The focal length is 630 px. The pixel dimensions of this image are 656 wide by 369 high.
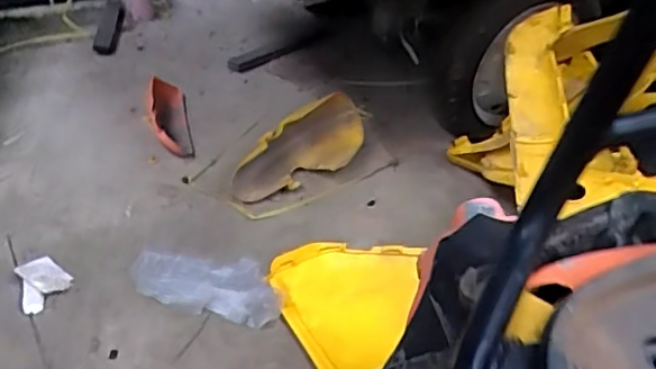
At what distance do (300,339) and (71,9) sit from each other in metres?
1.270

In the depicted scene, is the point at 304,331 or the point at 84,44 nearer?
the point at 304,331

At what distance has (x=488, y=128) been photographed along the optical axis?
5.168 feet

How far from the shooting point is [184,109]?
4.706 feet

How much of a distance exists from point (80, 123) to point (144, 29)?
1.324 feet

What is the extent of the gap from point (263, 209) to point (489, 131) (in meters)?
0.651

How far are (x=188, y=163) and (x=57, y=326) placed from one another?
41.4 centimetres

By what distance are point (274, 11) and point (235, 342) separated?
114.6 cm

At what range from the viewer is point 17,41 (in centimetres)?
174.5

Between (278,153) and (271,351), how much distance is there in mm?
437

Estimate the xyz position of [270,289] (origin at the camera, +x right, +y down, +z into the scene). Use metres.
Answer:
(-0.097, 0.175, 1.045)

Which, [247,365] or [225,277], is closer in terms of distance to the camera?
[247,365]

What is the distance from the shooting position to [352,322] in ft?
3.324

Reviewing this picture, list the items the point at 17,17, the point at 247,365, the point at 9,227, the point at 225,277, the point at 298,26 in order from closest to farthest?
1. the point at 247,365
2. the point at 225,277
3. the point at 9,227
4. the point at 17,17
5. the point at 298,26

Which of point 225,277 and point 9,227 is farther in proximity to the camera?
point 9,227

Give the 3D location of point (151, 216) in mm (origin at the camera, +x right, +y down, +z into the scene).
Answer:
(-346, 63, 1224)

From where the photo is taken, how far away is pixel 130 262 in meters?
1.137

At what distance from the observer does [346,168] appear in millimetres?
1352

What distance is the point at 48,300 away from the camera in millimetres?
1057

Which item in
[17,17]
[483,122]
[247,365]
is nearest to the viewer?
[247,365]

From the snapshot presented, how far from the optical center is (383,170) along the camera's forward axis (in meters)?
1.382

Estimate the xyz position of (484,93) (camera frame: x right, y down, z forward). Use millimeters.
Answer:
(379, -219, 1514)

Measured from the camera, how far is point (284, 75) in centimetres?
167.4
